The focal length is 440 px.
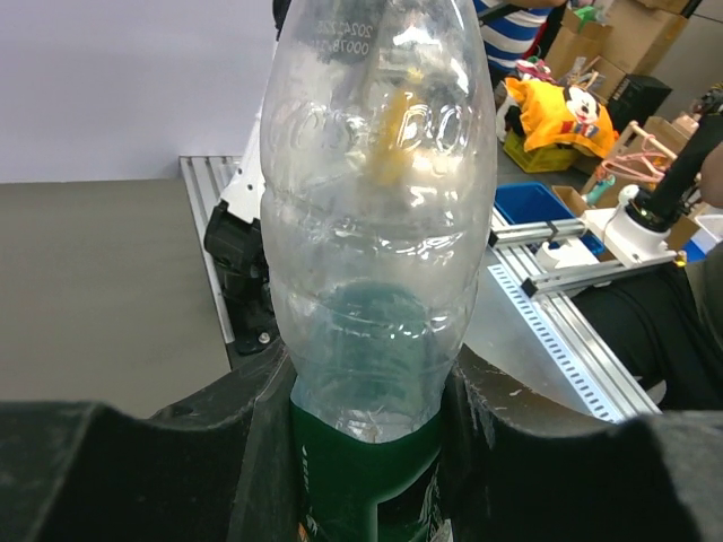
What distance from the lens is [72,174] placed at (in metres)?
0.692

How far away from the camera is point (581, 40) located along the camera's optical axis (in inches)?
136.11

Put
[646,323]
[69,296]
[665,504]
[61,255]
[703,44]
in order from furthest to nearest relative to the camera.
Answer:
1. [703,44]
2. [646,323]
3. [61,255]
4. [69,296]
5. [665,504]

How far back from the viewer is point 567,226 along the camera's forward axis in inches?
36.22

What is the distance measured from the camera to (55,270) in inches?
22.18

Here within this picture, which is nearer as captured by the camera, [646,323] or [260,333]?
[260,333]

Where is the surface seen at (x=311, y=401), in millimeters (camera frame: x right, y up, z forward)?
(-12, -27, 90)

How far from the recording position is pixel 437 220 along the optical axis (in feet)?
0.260

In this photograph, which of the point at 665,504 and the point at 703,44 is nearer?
the point at 665,504

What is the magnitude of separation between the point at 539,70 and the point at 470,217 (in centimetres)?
339.9

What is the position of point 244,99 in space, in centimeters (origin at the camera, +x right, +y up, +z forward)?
(-20.7, 28.9, 73.9)

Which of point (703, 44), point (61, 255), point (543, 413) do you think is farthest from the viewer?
point (703, 44)

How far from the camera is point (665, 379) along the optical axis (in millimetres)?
807

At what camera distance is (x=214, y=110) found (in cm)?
73.0

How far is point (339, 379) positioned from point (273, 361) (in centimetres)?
2.3

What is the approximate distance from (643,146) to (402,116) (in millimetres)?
2672

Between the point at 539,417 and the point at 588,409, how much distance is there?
67.0 cm

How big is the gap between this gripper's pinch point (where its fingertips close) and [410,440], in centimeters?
6.3

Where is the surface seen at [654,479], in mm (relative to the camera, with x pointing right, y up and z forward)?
(20, -15, 31)

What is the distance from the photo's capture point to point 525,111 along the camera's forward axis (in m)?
2.640

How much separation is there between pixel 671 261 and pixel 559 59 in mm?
3280

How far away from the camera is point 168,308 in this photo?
57.1 centimetres

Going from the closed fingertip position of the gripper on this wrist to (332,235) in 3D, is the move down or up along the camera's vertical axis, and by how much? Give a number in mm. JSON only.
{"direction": "up", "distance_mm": 26}

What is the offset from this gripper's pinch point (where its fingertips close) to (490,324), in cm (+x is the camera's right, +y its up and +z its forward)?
(19.6, -6.5, 55.6)

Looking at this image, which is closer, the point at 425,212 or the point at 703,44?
the point at 425,212

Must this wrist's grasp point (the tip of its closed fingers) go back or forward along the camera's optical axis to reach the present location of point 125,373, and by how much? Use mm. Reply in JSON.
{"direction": "forward", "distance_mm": 350}

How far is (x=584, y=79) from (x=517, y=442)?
13.695 feet
